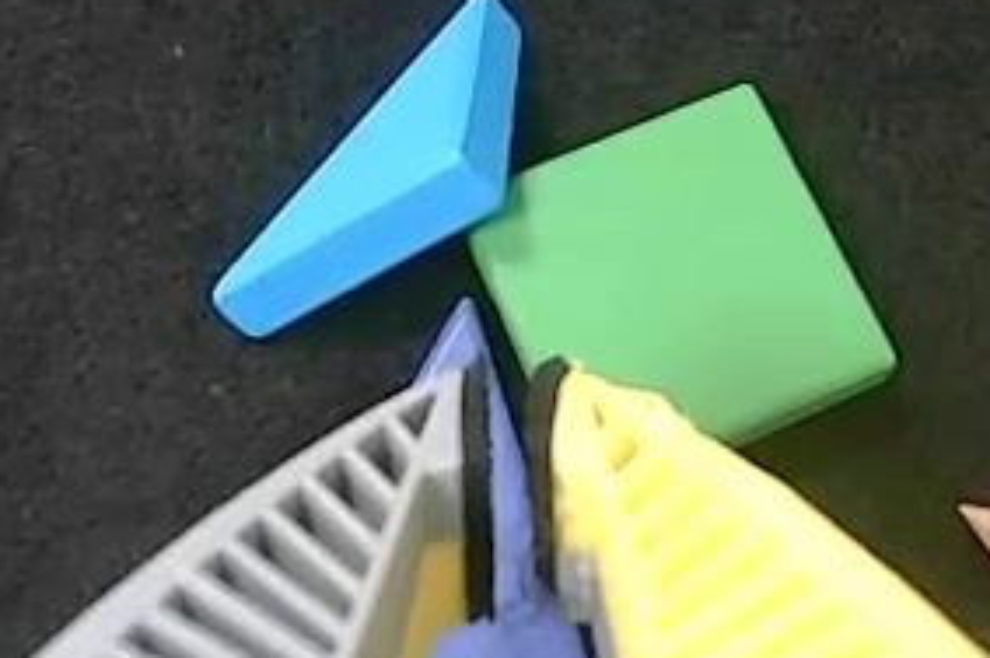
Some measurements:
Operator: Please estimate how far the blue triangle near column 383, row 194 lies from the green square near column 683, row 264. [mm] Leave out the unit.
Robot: 32
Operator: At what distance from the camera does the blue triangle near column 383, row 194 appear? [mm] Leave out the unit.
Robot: 164
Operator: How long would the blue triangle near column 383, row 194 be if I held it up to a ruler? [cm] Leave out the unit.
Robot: 4
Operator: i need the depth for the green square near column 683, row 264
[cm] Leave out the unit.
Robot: 17
